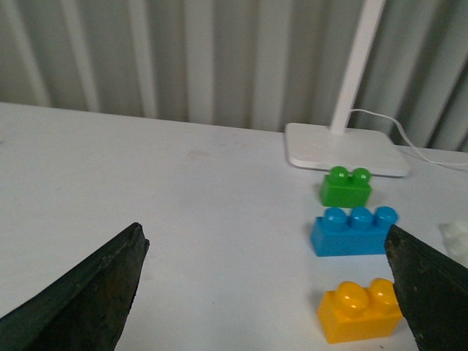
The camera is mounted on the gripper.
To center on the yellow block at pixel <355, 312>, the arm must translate right.
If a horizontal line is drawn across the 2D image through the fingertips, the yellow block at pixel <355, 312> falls below it.
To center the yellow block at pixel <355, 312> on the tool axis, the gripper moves 8.9 cm to the right and 14.6 cm down.
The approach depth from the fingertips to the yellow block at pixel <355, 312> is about 7.2 cm.
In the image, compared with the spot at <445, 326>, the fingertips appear higher.
